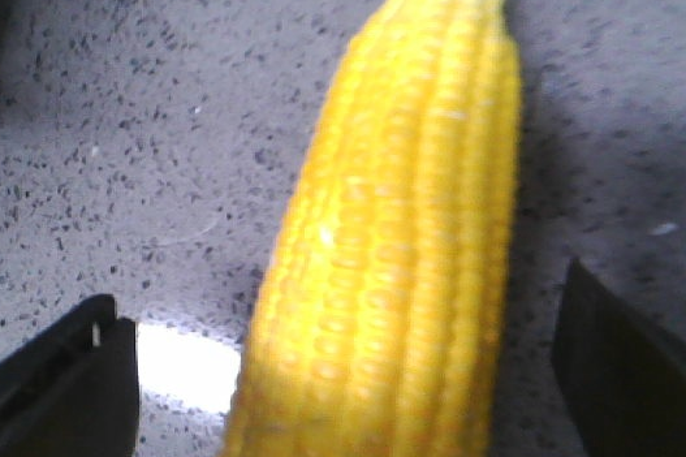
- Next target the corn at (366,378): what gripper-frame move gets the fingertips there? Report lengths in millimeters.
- Right by 4 mm, down by 5 mm, back by 6 mm.
